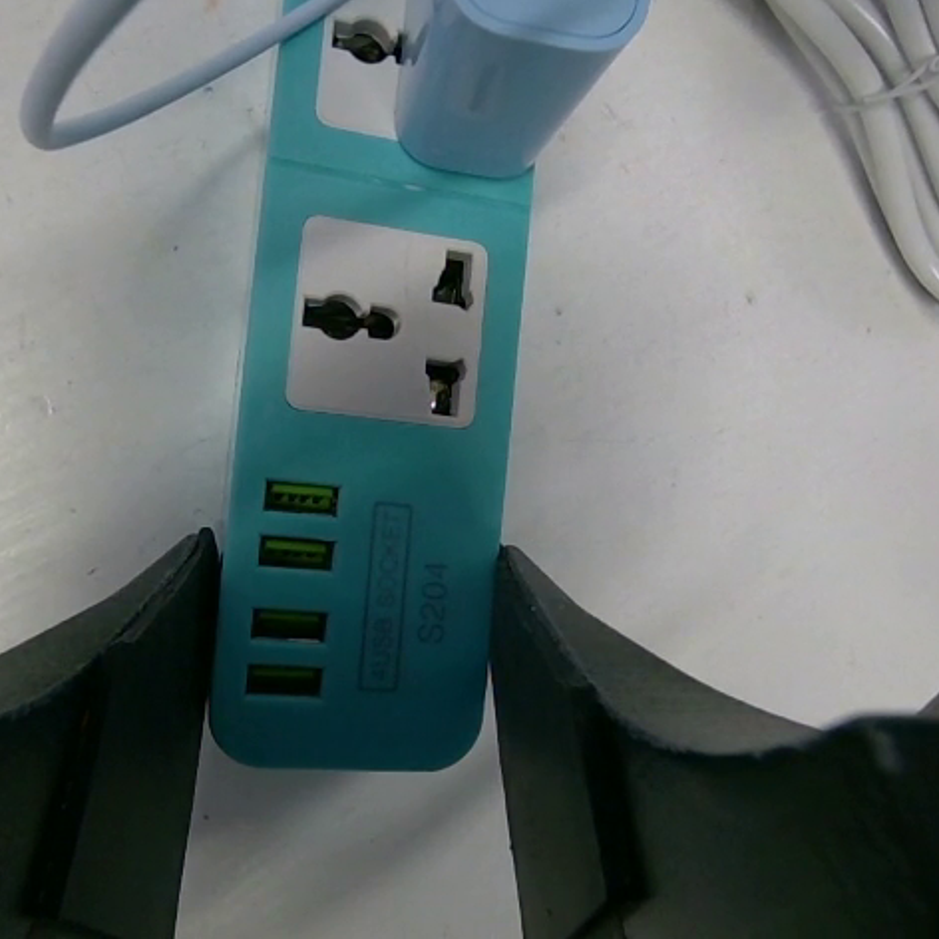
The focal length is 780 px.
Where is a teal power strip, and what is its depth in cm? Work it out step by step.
Pixel: (365, 520)
Endpoints: (340, 768), (399, 147)
Size in the image = √((399 - 340)² + (768 - 147)²) = 624 px
Actual size ≈ 10.9 cm
Depth = focal length × actual size / size in the image = 780 × 10.9 / 624 = 13.6 cm
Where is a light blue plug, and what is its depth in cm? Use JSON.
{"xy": [502, 58], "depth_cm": 10.7}
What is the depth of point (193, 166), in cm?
15.7
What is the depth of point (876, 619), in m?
0.225
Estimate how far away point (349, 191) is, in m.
0.136
